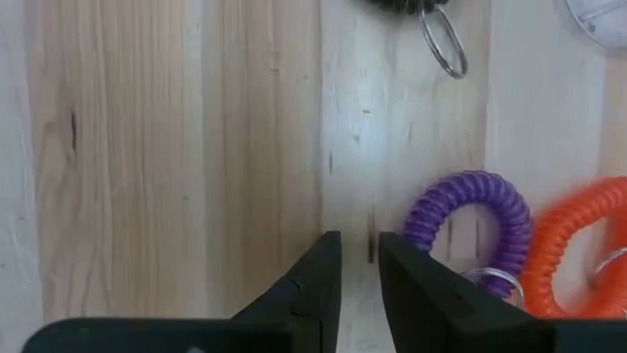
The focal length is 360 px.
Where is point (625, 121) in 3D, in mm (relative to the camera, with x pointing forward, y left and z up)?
(121, -109, 19)

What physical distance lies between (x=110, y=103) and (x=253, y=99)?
0.04m

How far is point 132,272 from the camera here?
10.3 centimetres

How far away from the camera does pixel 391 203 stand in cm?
11.2

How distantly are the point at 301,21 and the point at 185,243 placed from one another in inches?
2.84

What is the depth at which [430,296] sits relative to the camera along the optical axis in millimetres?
65

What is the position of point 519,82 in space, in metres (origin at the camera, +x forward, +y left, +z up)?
(0.115, -0.067, 0.031)

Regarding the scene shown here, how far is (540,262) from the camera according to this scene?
0.11 metres

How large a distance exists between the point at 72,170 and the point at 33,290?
3.5 cm

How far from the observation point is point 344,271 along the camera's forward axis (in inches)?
4.39

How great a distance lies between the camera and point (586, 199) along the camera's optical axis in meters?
0.12

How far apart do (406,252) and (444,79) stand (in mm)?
57

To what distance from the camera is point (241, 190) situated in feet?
0.35

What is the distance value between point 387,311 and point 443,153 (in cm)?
5.2

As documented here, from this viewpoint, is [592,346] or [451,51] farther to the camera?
[451,51]

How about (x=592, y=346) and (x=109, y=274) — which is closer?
(x=592, y=346)

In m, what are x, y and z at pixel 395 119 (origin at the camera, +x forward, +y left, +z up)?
(0.110, -0.025, 0.018)

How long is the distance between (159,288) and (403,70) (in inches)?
3.81

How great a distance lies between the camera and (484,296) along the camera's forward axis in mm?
64

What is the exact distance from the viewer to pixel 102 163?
10.0 centimetres

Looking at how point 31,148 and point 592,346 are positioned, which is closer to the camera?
point 592,346
